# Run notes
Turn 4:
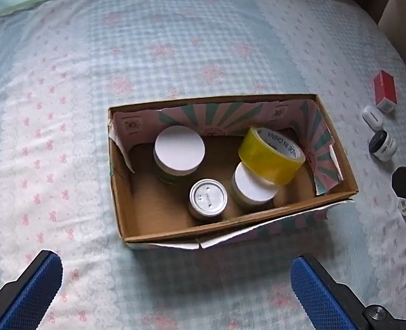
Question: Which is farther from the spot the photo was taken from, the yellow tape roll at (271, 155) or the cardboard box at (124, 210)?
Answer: the yellow tape roll

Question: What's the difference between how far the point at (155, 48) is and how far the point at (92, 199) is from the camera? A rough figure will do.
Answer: 0.14 metres

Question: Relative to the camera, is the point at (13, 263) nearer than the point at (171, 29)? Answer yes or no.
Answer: yes

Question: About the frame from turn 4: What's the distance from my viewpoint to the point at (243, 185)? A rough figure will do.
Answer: 0.38 metres

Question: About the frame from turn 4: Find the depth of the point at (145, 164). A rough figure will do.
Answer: 0.41 metres

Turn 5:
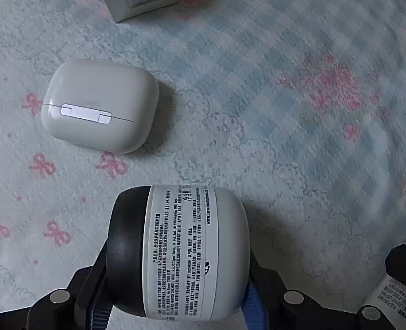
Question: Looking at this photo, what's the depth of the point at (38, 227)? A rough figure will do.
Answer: 0.12 metres

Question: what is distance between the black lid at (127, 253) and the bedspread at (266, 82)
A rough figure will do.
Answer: 0.11 metres

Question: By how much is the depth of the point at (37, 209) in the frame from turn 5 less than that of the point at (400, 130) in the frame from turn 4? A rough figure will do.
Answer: 0.42 metres

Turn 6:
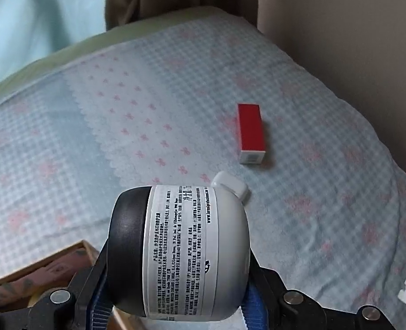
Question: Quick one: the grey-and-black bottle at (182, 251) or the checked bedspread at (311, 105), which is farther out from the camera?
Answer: the checked bedspread

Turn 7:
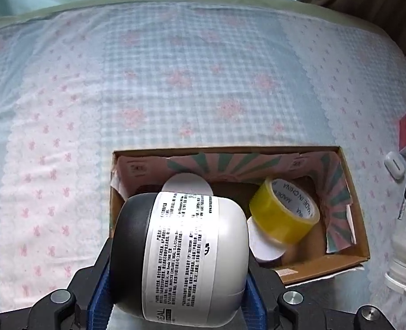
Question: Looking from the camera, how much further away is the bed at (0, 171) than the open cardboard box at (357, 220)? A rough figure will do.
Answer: 0.05 metres

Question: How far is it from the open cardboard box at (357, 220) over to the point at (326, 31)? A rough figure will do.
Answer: 0.57 metres

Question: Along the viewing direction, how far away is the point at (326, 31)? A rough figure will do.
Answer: 0.64 metres

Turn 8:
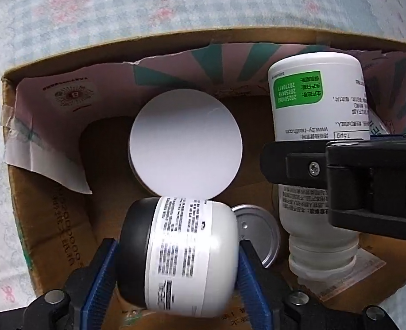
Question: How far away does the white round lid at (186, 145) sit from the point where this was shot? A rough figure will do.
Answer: 0.16 metres

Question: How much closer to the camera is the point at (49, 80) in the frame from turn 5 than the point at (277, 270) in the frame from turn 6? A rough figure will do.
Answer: 0.26 metres

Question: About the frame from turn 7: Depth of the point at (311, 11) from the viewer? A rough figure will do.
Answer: 0.68 metres

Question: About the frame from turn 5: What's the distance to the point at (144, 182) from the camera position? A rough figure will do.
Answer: 0.13 metres

